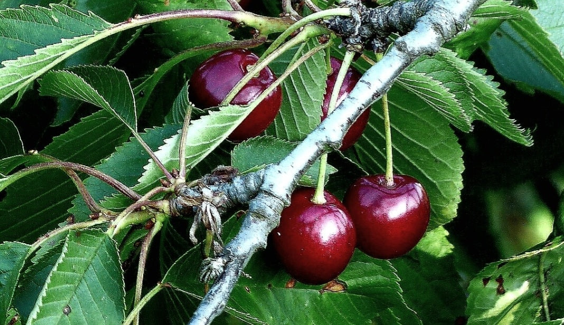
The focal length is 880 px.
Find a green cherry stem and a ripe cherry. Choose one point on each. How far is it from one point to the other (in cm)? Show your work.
Green cherry stem: at (330, 109), depth: about 22.1 cm
Ripe cherry: at (315, 238), depth: about 20.5 cm
Difference in the image plane: about 3.1 cm
Depth difference = 22.1 - 20.5 = 1.6 cm
Distance = sqrt(difference in the image plane^2 + depth difference^2) = sqrt(3.1^2 + 1.6^2) = 3.5 cm
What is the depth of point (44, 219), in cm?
24.4
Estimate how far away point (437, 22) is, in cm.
20.1
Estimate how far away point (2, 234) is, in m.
0.24
